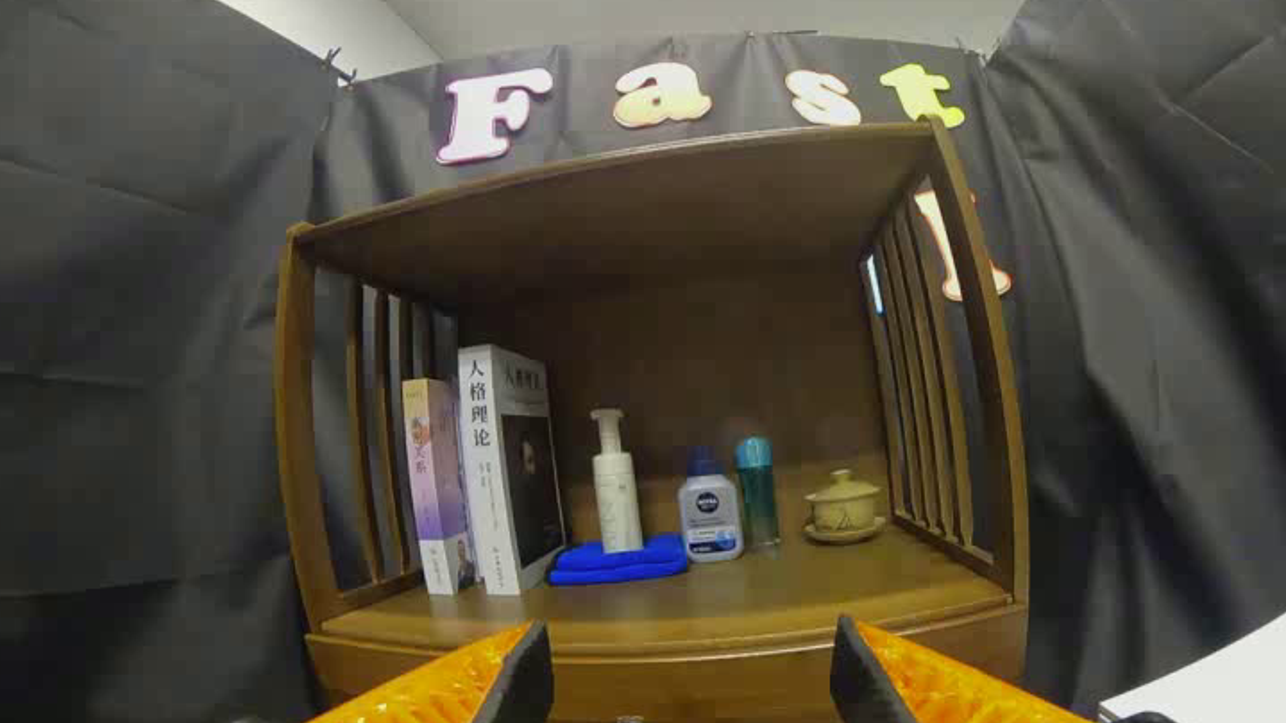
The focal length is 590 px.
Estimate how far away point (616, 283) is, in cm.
72.2
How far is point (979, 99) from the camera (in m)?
1.348
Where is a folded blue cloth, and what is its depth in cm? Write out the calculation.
Location: (614, 562)
Edges: (550, 567), (686, 554)
Apparent span = √((686 − 550)² + (567 − 554)²) = 137 px
Physical span ≈ 13.6 cm
Distance from the camera = focal length × physical span / apparent span = 590 × 13.6 / 137 = 58.6 cm
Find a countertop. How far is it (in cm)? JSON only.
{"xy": [775, 593], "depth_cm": 44.9}
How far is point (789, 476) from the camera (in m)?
0.714
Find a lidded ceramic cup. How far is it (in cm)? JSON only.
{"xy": [843, 503], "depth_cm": 60.0}
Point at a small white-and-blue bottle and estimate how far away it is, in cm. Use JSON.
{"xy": [710, 510], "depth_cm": 60.3}
